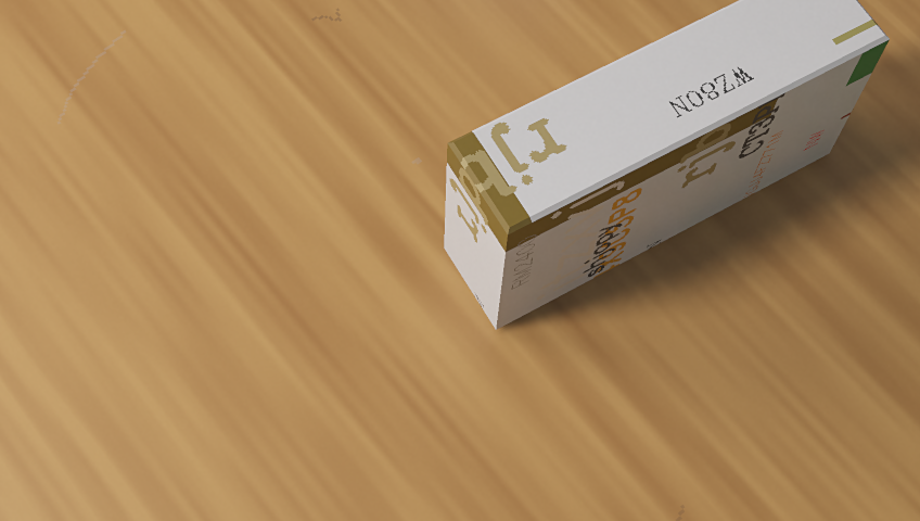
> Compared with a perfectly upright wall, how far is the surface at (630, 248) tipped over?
0 degrees
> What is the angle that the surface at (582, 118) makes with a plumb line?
90 degrees
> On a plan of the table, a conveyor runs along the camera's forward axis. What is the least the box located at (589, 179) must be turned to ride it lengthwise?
57 degrees
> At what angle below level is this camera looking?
65 degrees
